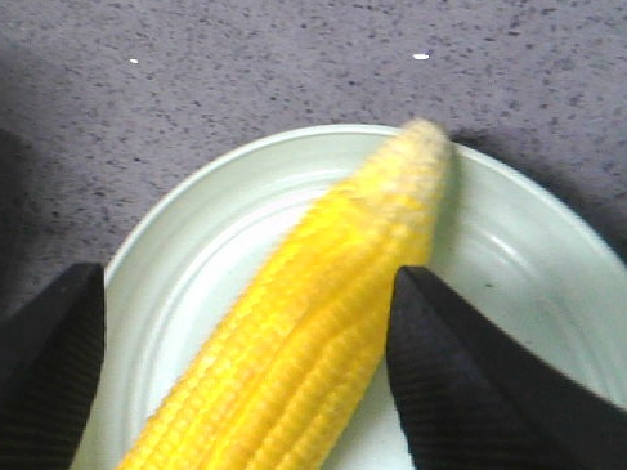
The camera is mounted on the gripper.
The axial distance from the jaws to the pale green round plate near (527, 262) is 6.6 cm.
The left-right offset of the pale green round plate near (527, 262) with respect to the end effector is 8.4 cm right.
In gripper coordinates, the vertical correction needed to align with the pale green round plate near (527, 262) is 2.9 cm down.
